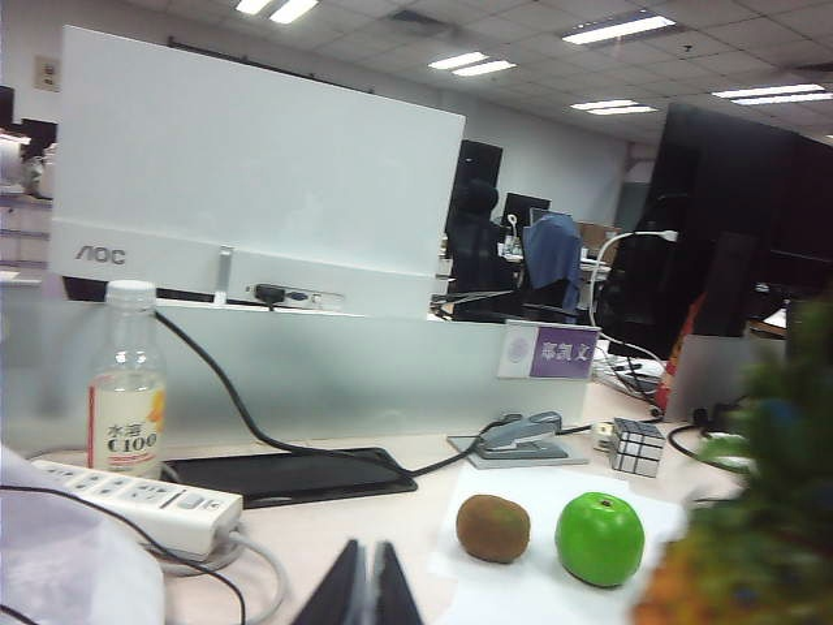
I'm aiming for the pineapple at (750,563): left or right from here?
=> right
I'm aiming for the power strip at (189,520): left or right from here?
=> left
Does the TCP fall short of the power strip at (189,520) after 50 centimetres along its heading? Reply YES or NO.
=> NO
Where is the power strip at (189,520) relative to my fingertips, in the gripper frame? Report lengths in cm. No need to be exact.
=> left by 18 centimetres, down by 29 centimetres, forward by 27 centimetres
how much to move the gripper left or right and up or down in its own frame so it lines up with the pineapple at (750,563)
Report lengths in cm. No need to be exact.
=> right by 14 centimetres, down by 13 centimetres
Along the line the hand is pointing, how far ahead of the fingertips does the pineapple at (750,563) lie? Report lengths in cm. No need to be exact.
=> 10 centimetres
